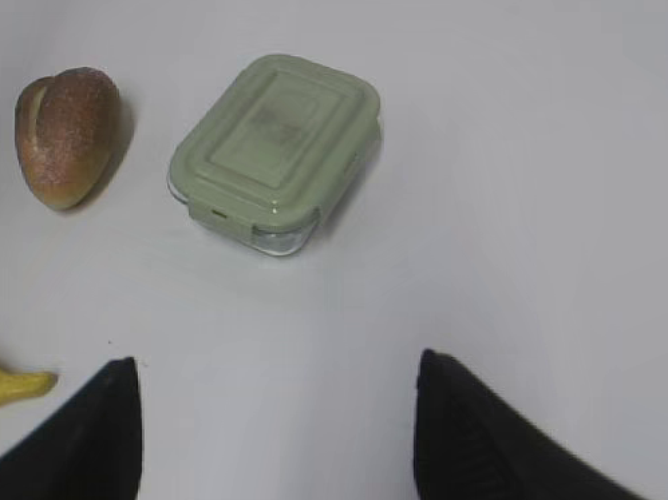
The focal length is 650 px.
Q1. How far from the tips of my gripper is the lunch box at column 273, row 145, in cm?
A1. About 30.7 cm.

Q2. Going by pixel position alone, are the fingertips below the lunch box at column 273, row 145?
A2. Yes.

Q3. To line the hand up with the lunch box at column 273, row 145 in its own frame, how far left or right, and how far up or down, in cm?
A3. 0.4 cm right / 2.8 cm down.

